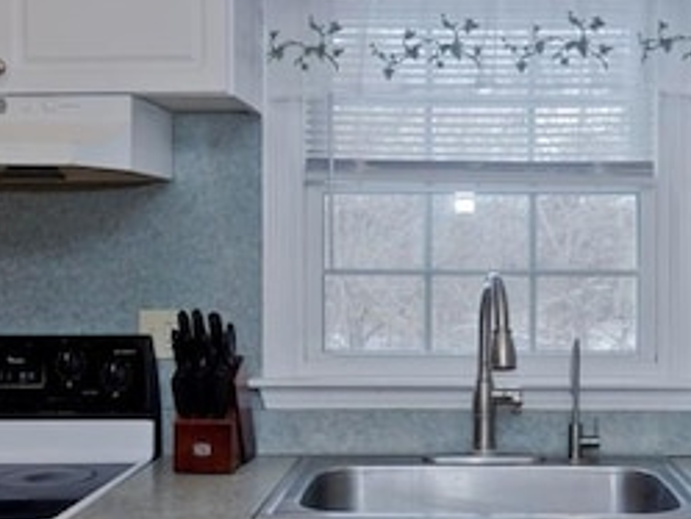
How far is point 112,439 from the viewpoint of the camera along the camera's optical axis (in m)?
2.37

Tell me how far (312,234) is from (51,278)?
0.58 metres

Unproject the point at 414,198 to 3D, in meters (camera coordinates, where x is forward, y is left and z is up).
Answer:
(2.46, -0.16, 0.14)

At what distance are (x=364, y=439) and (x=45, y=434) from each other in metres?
0.68

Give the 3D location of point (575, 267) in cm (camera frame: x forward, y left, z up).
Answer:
(242, -52, -2)

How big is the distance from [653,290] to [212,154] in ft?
3.37

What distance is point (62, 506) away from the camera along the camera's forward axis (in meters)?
1.91

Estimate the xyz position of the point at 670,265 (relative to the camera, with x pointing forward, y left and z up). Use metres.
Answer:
(2.37, -0.72, -0.01)

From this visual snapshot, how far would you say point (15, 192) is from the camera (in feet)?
8.12

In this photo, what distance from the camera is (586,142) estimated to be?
2.39 m

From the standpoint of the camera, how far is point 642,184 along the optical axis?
7.86 feet

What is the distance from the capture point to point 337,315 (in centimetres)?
247

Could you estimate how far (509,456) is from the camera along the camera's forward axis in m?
2.30

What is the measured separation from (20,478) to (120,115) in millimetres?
738

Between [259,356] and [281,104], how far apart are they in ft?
1.84

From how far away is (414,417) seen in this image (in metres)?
2.38

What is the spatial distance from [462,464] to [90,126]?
3.33 ft

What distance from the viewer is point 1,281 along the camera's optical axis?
8.12 ft
